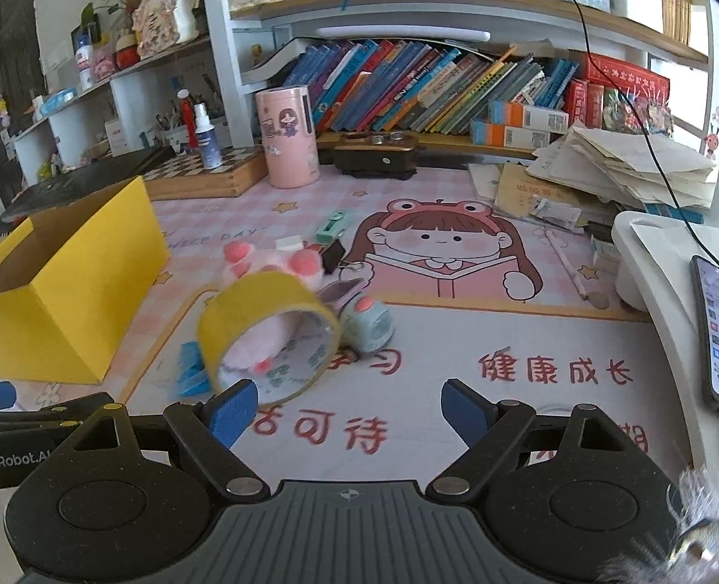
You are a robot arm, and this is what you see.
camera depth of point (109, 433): 68 mm
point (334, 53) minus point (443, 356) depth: 301 mm
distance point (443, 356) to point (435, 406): 45 mm
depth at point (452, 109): 575 mm
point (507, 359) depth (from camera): 248 mm
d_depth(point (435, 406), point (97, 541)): 192 mm
